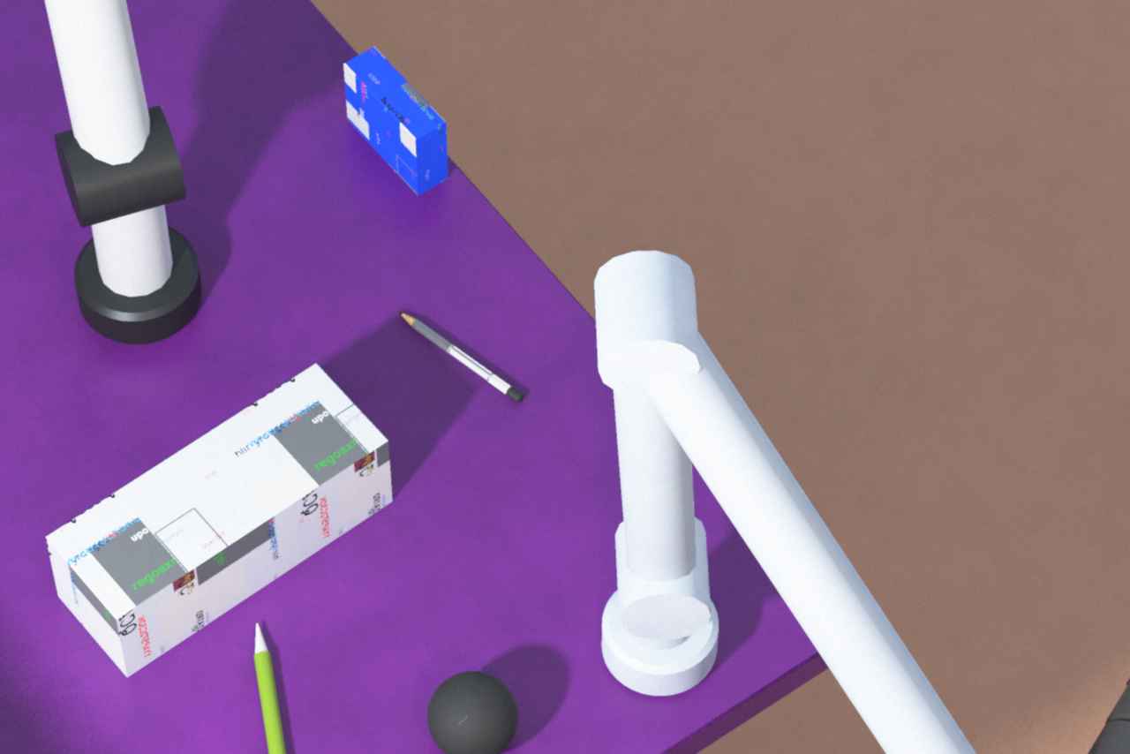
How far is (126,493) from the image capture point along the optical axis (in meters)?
2.361

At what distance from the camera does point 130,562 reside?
7.650ft

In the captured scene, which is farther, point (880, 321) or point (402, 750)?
point (880, 321)

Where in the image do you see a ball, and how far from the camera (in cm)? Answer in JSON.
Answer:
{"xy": [472, 714], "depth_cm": 229.4}

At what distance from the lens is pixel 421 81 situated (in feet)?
12.236

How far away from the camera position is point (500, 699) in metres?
2.304

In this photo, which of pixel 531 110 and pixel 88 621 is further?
pixel 531 110

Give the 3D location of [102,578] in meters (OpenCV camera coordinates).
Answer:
(-0.287, 0.125, 2.325)

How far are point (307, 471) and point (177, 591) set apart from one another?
11.4 centimetres

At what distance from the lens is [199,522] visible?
234.9 centimetres

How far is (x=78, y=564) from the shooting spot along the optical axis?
91.76 inches

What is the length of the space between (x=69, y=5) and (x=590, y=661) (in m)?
0.526

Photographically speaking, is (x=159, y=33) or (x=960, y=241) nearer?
(x=159, y=33)

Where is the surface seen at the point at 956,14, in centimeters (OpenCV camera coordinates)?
(39.6, -36.6, 378.0)

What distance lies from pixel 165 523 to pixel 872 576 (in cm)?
118.7

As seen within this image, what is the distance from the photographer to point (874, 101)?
371.7cm

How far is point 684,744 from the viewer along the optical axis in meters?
2.350

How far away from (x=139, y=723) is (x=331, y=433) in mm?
220
